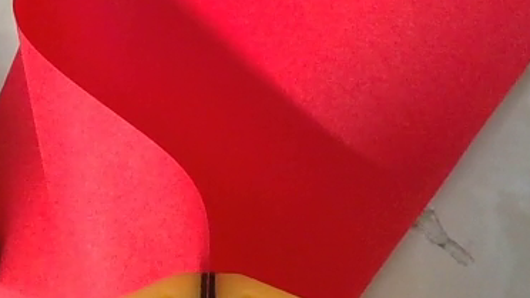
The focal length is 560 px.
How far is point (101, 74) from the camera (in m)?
0.12
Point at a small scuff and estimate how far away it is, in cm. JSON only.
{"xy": [429, 225], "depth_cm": 9.6}
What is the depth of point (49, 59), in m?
0.13
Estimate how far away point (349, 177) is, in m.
0.10
